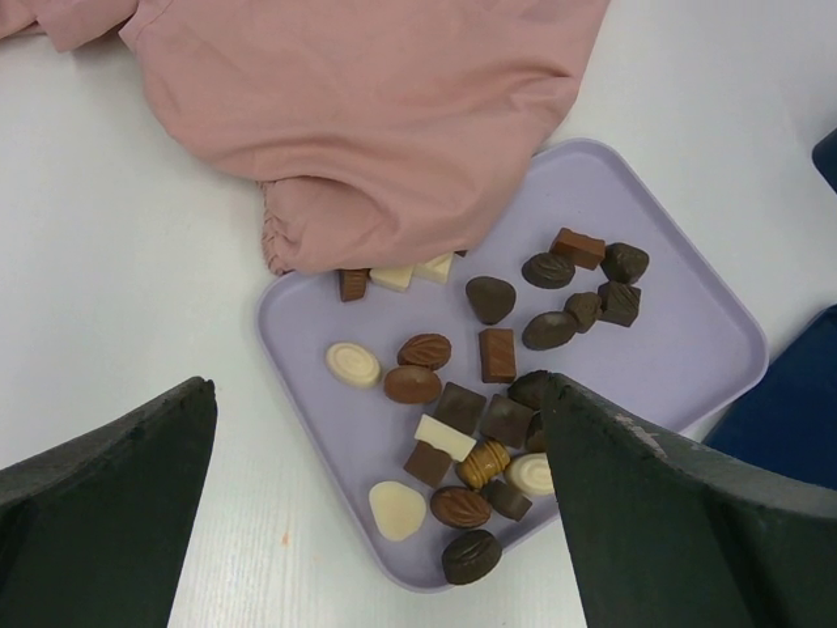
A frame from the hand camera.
In a left-right mirrored copy of this photo, which side shows the lilac tray at 670,366, left or right?
Answer: left
Would the test x < width / 2 evaluate to true for the lilac tray at 670,366?
Answer: no
